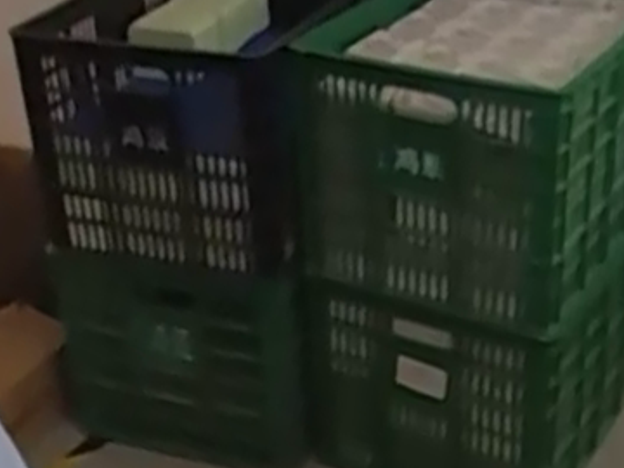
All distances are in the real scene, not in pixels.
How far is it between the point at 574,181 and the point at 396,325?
1.231ft

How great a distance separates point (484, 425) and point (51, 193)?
80.8 cm

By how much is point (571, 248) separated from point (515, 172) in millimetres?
175

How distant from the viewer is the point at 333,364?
6.355 ft

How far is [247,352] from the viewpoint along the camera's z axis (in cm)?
196.8

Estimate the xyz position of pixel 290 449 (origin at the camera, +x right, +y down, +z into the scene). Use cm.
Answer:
(-3.7, 37.1, 202.2)

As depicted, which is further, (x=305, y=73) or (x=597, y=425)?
(x=597, y=425)

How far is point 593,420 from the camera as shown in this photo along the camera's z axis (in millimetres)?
2017

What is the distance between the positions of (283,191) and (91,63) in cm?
37.4

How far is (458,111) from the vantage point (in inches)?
64.01

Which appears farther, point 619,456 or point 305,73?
point 619,456

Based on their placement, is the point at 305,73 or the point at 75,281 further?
the point at 75,281

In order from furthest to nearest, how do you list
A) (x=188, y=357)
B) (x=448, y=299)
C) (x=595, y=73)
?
1. (x=188, y=357)
2. (x=448, y=299)
3. (x=595, y=73)

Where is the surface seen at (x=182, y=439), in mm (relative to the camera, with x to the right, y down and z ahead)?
(-223, 356, 2046)

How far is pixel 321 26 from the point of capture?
1.898 metres

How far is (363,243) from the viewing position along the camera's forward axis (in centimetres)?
183.6

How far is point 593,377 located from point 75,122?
3.108 feet

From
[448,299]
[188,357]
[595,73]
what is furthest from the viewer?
[188,357]

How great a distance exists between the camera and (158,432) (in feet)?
6.749

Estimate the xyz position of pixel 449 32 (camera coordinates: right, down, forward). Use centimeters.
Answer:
(22.5, -33.0, 188.6)

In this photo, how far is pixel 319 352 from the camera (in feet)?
6.363

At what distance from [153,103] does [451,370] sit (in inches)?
24.45

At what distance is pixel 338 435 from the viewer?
1.987 metres
